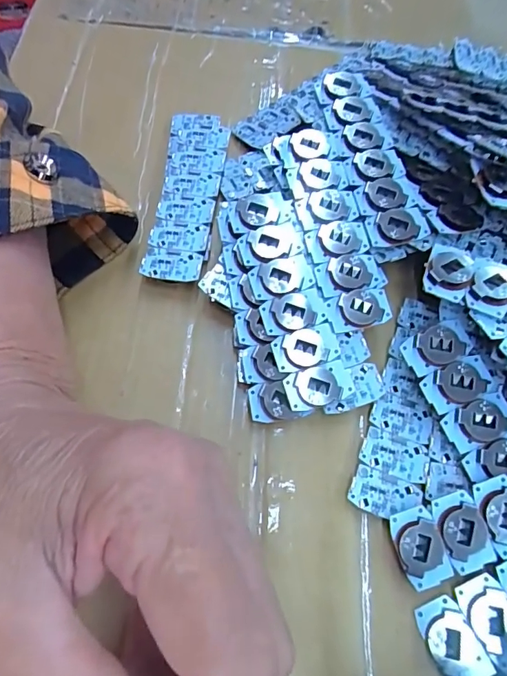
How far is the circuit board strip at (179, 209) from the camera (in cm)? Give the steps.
Edges: (206, 114), (169, 282)
Physical size ≈ 9.5 cm
Apparent size = √((206 - 169)² + (282 - 114)²) = 172 px
Focal length ≈ 460 px
Distance = focal length × physical size / apparent size = 460 × 9.5 / 172 = 25.4 cm
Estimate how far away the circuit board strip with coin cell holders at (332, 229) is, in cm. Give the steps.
Edges: (295, 132), (367, 327)
Physical size ≈ 10.3 cm
Apparent size = √((367 - 295)² + (327 - 132)²) = 208 px
Distance = focal length × physical size / apparent size = 460 × 10.3 / 208 = 22.8 cm
